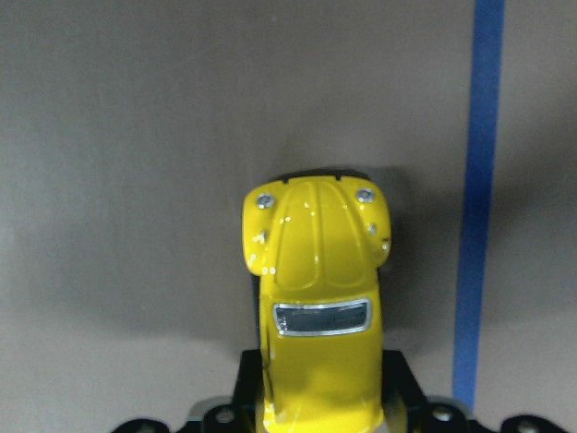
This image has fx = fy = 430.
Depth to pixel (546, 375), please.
7.0 inches
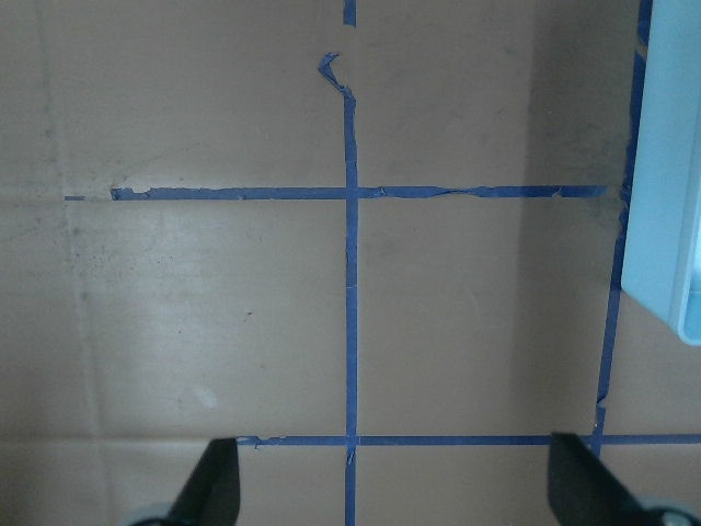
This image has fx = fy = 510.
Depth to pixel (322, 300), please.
18.2 inches
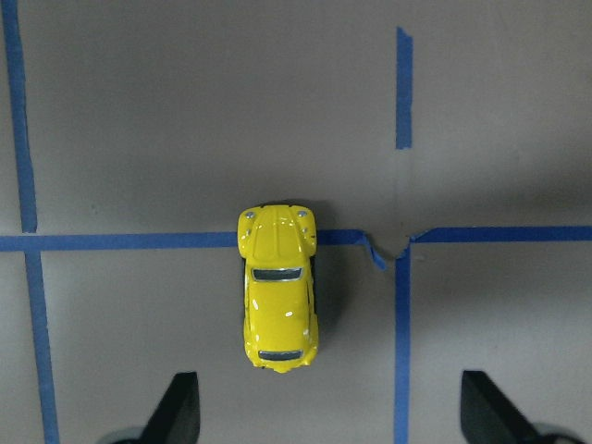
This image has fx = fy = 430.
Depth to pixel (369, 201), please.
10.9 inches
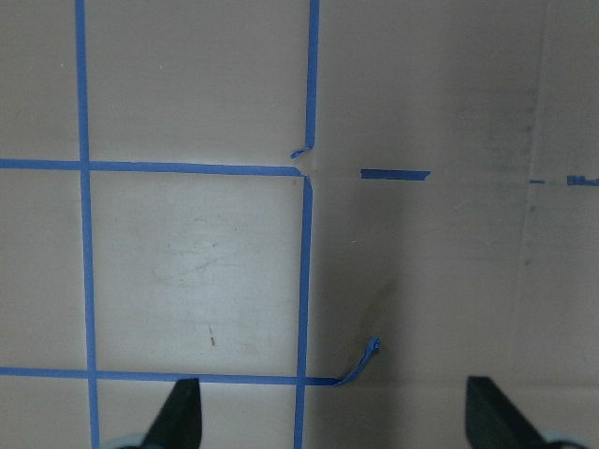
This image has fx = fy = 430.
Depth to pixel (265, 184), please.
18.5 inches
